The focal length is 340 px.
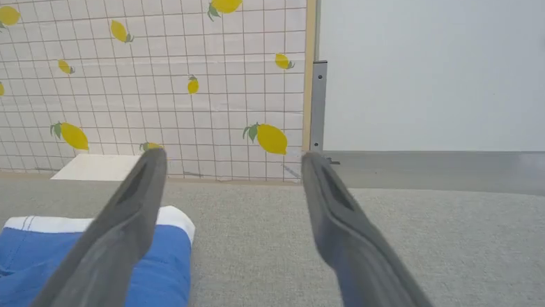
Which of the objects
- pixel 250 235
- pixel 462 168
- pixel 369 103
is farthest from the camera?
pixel 462 168

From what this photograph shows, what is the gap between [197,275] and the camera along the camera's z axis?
30.6 cm

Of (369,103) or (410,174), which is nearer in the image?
(369,103)

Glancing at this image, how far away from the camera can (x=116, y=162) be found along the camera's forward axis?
943 mm

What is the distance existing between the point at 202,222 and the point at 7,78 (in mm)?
903

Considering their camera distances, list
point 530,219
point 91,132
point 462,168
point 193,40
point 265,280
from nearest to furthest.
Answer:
point 265,280
point 530,219
point 193,40
point 91,132
point 462,168

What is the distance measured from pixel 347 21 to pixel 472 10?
306mm

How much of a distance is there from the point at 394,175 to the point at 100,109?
91.8 cm

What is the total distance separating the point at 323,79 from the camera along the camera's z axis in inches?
39.52

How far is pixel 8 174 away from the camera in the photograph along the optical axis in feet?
3.435

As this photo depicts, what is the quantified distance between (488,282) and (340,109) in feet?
2.576

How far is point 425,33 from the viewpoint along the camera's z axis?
956mm

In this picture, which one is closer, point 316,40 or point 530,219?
point 530,219

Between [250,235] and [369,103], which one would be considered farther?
[369,103]

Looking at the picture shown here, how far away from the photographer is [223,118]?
91.7 centimetres

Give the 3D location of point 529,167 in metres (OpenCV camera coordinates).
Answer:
(0.756, 0.037, 1.131)

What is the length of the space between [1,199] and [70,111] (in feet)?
1.966

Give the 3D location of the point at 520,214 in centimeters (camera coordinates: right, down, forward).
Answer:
(26.4, 6.4, 41.2)

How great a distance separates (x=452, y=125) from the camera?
1.077 meters

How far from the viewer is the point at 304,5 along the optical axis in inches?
30.88

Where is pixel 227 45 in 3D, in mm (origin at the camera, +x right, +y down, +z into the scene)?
(-108, -267, 827)

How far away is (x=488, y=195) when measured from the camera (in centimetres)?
46.2
